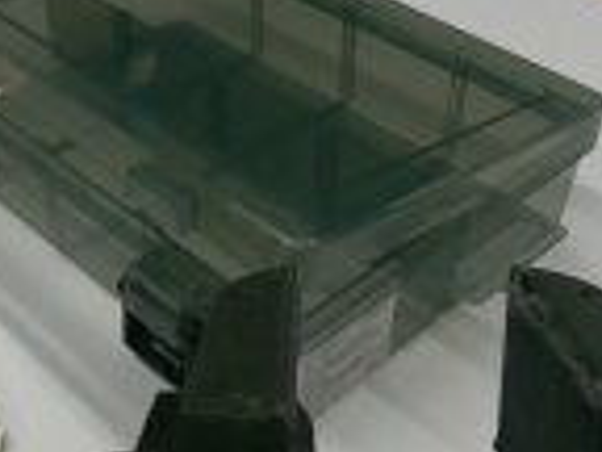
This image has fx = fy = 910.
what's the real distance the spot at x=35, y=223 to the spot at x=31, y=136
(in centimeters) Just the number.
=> 3
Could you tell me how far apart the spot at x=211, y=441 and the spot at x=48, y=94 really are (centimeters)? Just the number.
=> 19
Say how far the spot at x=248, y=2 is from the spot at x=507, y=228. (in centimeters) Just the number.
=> 16
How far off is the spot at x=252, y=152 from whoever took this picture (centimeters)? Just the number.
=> 29
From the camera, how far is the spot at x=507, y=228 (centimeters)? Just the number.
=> 25
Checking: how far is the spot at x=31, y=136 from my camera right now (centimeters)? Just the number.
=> 25
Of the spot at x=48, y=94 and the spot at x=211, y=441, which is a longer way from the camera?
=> spot at x=48, y=94
